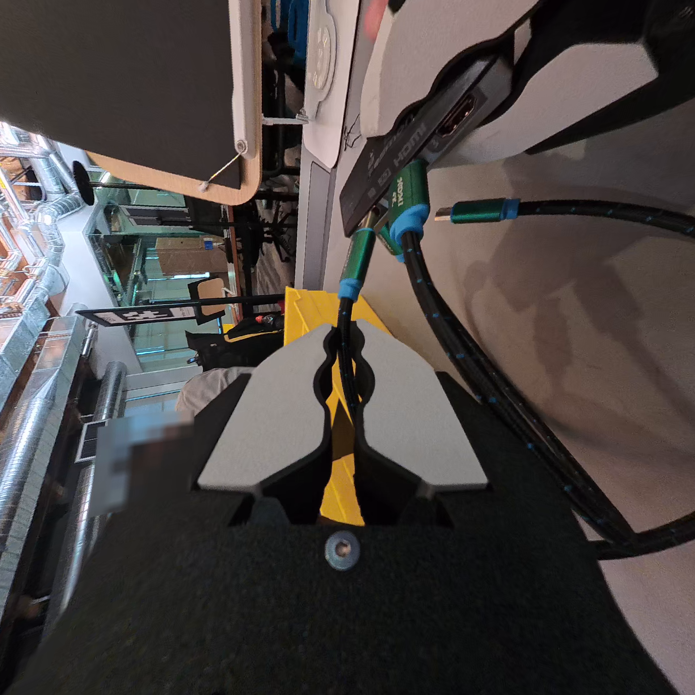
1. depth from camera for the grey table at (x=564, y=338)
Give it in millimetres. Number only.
175
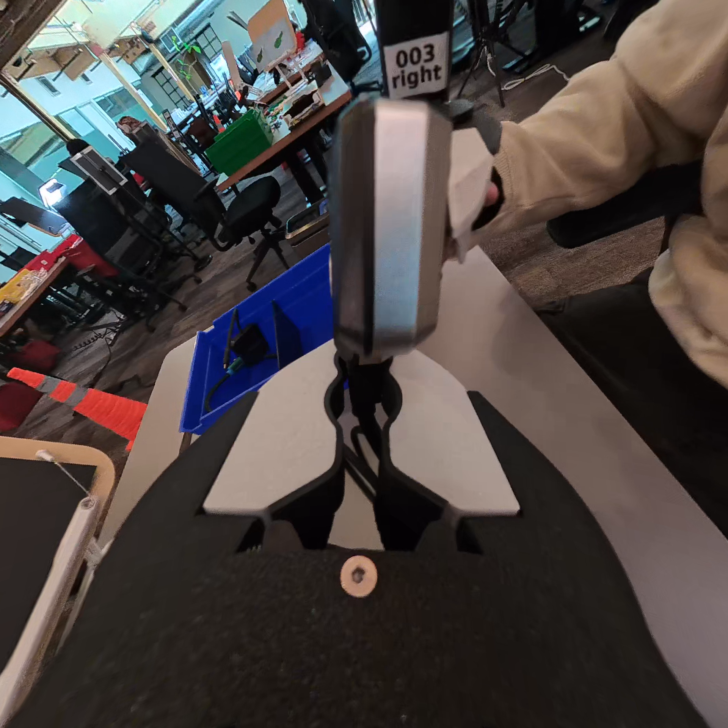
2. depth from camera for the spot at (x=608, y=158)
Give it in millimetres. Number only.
282
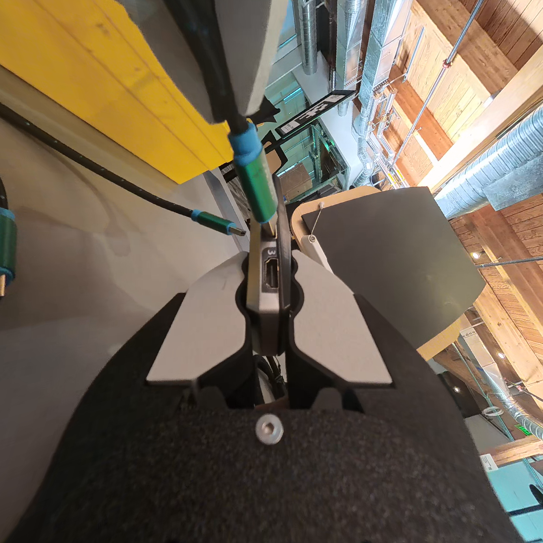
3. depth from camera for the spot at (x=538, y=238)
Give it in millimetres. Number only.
2990
